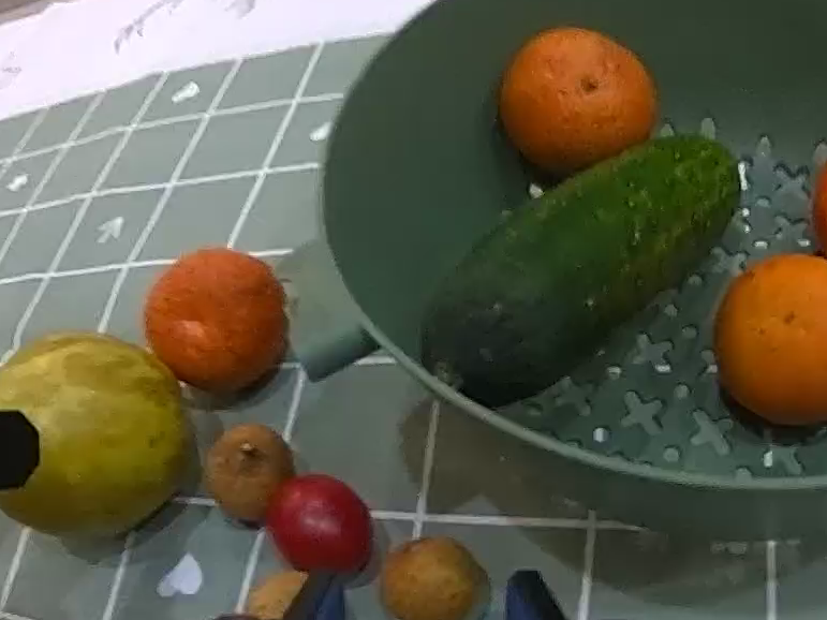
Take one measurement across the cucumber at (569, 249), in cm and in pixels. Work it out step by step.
Real size ≈ 3.2 cm
Edges: (530, 202), (627, 318)
Size in pixels = sqrt((627 - 530)^2 + (318 - 202)^2) = 151 px
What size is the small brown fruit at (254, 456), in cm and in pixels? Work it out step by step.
Real size ≈ 2.6 cm
Edges: (220, 506), (273, 430)
Size in pixels = sqrt((273 - 220)^2 + (506 - 430)^2) = 93 px
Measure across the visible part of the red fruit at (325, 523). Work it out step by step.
Real size ≈ 2.8 cm
Edges: (265, 523), (370, 523)
Size in pixels = 370 - 265 = 105 px
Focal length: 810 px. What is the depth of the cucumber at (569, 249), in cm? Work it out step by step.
Depth = focal length * real size / size in pixels = 810 * 3.2 / 151 = 17.2 cm
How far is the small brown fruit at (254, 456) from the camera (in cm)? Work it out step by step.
Depth = focal length * real size / size in pixels = 810 * 2.6 / 93 = 22.6 cm
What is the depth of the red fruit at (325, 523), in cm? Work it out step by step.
Depth = focal length * real size / size in pixels = 810 * 2.8 / 105 = 21.6 cm
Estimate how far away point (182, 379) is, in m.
0.244
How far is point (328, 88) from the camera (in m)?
0.349
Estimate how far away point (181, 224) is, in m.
0.320
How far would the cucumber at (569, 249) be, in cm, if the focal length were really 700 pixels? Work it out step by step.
Depth = focal length * real size / size in pixels = 700 * 3.2 / 151 = 14.8 cm
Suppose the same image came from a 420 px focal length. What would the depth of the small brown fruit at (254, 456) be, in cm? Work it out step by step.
Depth = focal length * real size / size in pixels = 420 * 2.6 / 93 = 11.7 cm
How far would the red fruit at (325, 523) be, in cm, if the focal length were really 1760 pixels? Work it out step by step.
Depth = focal length * real size / size in pixels = 1760 * 2.8 / 105 = 46.9 cm
